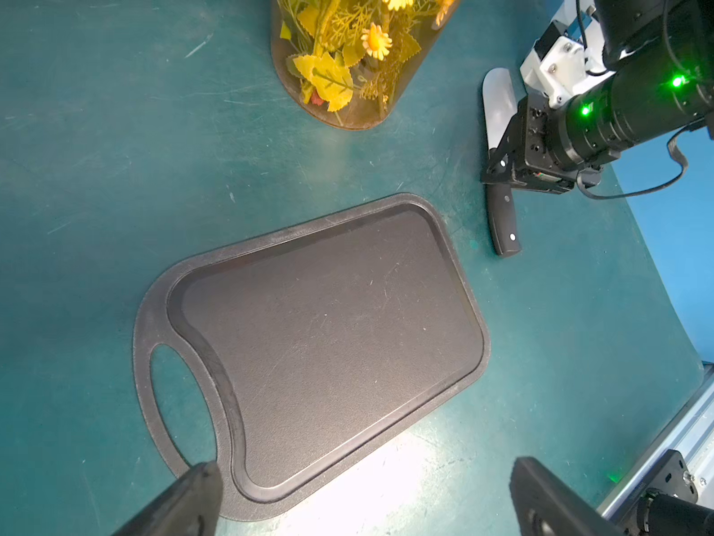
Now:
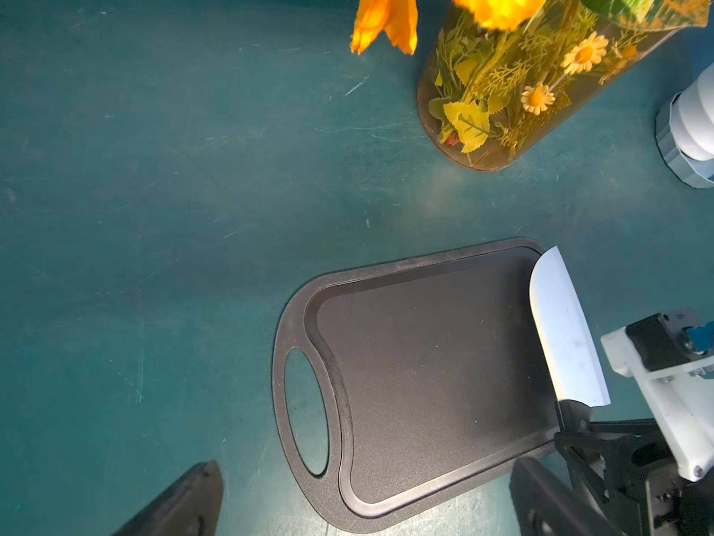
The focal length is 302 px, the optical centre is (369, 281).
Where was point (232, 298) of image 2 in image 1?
[69, 302]
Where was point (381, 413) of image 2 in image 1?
[272, 393]
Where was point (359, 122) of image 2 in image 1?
[208, 87]
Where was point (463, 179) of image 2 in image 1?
[335, 139]
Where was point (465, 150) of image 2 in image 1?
[332, 108]
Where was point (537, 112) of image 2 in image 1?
[381, 58]
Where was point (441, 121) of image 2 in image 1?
[299, 78]
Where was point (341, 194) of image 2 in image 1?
[196, 168]
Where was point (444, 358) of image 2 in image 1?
[335, 324]
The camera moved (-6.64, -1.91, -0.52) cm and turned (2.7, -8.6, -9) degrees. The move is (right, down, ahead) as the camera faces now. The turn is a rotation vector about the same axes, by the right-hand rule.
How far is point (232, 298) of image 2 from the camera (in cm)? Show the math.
Same point in image 1: (69, 302)
Lens distortion: small
Corrected for the turn = (69, 302) rotated by (-2.7, 8.6, 9) degrees = (147, 275)
Shift in x = 147 - 232 = -85 px
Pixels from centre = 147 - 369 = -222 px
Depth = (focal length * move right - pixels from centre * move ahead) / shift = (302 * (-6.64) - (-222) * (-0.52)) / (-85) = (-2005.28 - 115.44) / (-85) = -2120.72 / (-85) = 24.9 cm
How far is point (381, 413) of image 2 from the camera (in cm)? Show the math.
Same point in image 1: (272, 393)
Lens distortion: small, but non-square pixels can throw off triangulation
Estimated depth: about 26.1 cm
